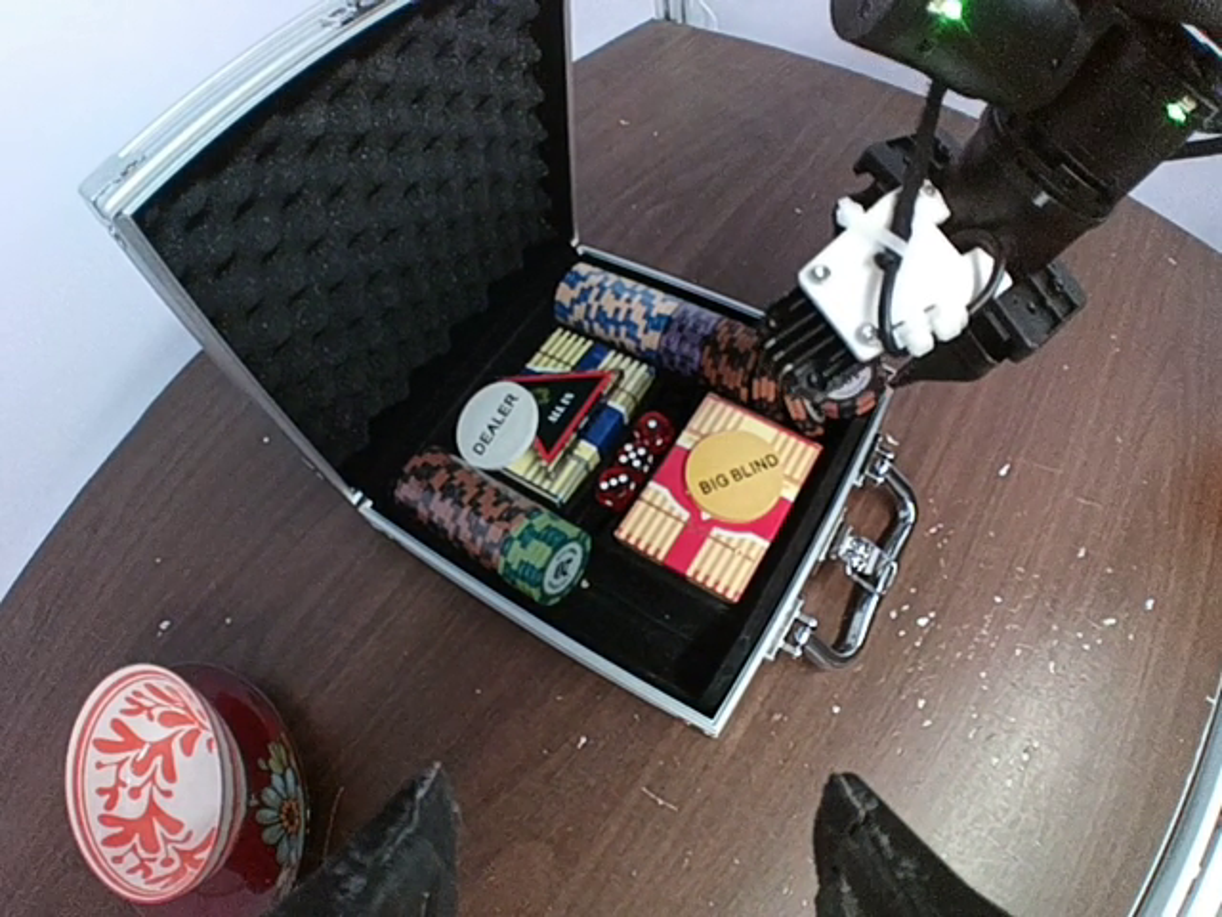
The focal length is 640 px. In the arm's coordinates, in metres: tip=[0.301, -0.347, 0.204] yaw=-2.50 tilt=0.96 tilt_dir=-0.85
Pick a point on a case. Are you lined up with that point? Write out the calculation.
Case: pixel (346, 211)
Where the gripper would land if lowered vertically: (680, 815)
Offset right in the picture ≈ -0.114 m
Offset up in the picture ≈ 0.195 m
Picture right, in the arm's axes = (cos(yaw), sin(yaw)) = (cos(-2.50), sin(-2.50)) = (-0.801, -0.598)
Picture up, in the arm's axes = (-sin(yaw), cos(yaw)) = (0.598, -0.801)
Move = offset right × picture right + offset up × picture up = -0.114 × (-0.801, -0.598) + 0.195 × (0.598, -0.801) = (0.208, -0.088) m
New position = tip + move = (0.301, -0.347) + (0.208, -0.088) = (0.509, -0.435) m
Distance to move = √(0.208² + (-0.088)²) = 0.226 m
Lined up (within 0.02 m)? 0.226 ≥ 0.02, so no
